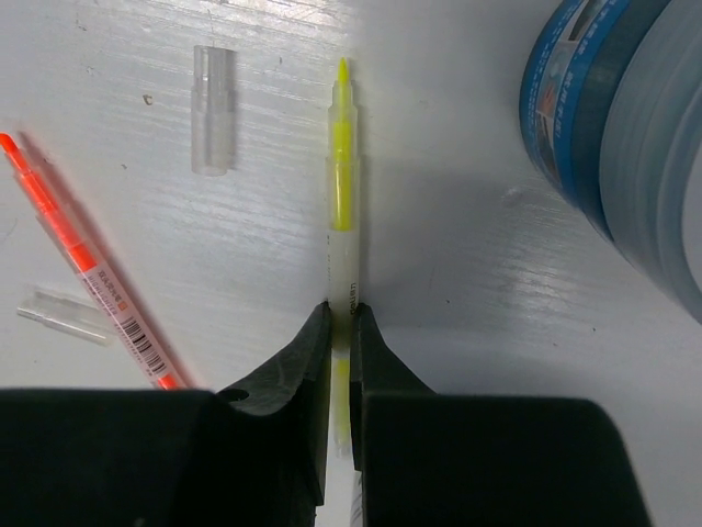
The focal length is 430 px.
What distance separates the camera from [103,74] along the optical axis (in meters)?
0.117

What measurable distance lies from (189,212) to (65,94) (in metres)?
0.046

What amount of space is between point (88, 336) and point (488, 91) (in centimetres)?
16.3

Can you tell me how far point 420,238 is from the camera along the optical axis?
0.134m

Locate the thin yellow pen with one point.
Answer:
(341, 198)

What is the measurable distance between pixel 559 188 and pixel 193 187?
10.2 centimetres

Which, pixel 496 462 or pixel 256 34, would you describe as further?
pixel 256 34

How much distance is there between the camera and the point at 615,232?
71mm

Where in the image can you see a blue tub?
(614, 142)

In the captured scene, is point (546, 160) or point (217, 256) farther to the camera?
point (217, 256)

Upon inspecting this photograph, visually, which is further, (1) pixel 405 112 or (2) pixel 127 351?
(2) pixel 127 351

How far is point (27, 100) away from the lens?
12.2 centimetres

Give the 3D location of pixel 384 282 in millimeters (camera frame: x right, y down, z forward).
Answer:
(8, 7, 142)

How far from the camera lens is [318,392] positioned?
77 mm

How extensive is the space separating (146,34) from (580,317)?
0.508 feet

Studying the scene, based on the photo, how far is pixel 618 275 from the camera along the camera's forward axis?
13.5 cm

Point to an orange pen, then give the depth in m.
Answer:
(82,258), 0.139 m

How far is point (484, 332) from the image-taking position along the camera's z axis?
0.486 ft

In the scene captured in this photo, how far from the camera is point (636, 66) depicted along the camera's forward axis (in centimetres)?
6.0

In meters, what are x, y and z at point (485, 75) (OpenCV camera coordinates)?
(0.032, -0.048, 0.111)
